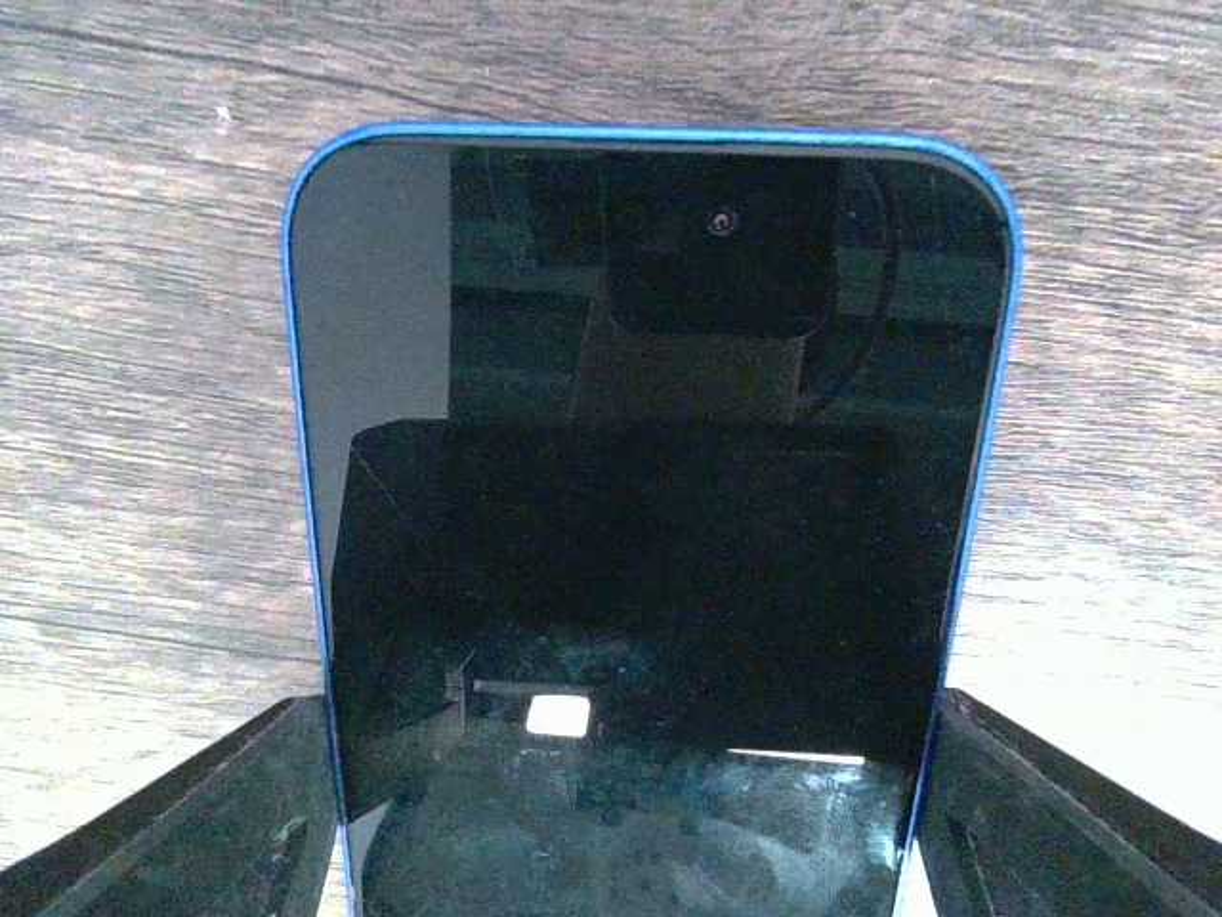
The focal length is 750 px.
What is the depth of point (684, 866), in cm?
9.4
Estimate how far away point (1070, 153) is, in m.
0.077
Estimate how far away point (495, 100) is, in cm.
7.7
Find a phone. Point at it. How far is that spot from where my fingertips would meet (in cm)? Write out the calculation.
Where the fingertips would meet: at (623, 737), depth ~ 9.5 cm
Phone: at (646, 390), depth ~ 8.0 cm
Ahead = object depth - fingertip depth = 8.0 - 9.5 = -1.5 cm
Right of the fingertips ~ 0.2 cm
Down from the fingertips ~ -4.3 cm
Total distance = sqrt(ahead**2 + right**2 + down**2) = sqrt((-1.5)**2 + 0.2**2 + (-4.3)**2) = 4.6 cm
